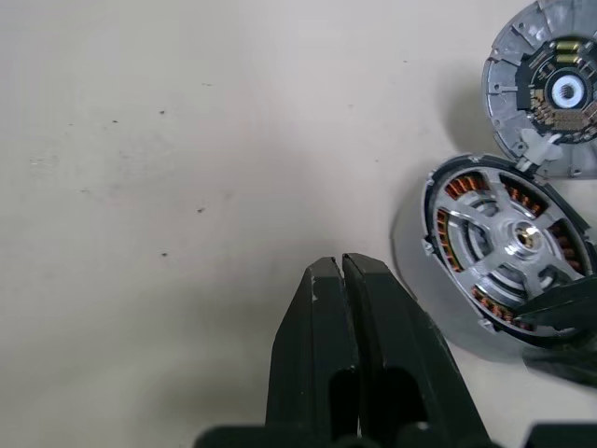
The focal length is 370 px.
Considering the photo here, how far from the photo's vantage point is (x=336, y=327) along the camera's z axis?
0.07m

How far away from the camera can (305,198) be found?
5.48 inches

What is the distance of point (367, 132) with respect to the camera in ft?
0.54

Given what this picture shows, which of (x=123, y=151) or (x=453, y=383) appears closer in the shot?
(x=453, y=383)

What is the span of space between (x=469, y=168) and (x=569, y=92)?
5.7 centimetres

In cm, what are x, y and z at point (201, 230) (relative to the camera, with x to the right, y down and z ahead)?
(-3.2, 0.1, 12.2)

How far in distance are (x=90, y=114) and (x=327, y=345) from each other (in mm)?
121

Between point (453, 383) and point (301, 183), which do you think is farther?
point (301, 183)

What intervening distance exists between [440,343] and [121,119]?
128 millimetres

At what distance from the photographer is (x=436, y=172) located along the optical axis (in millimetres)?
143

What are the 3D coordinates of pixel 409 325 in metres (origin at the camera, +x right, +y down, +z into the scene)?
(0.020, 0.018, 0.068)

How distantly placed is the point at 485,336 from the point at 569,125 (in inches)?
4.00

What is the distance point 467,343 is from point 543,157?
0.290ft

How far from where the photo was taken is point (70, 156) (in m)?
0.12

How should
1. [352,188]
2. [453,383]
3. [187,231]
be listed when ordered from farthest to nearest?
[352,188]
[187,231]
[453,383]

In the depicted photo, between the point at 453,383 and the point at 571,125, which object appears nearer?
the point at 453,383

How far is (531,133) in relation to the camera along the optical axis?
158 mm

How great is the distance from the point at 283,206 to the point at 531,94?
120mm

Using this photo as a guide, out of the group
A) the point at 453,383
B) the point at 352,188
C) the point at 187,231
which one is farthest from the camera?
the point at 352,188

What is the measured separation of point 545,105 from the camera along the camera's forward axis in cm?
15.7

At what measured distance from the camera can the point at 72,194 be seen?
0.12 m

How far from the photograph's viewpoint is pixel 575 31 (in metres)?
0.15

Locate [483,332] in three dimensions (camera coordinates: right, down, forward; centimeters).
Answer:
(6.2, 3.5, 12.2)
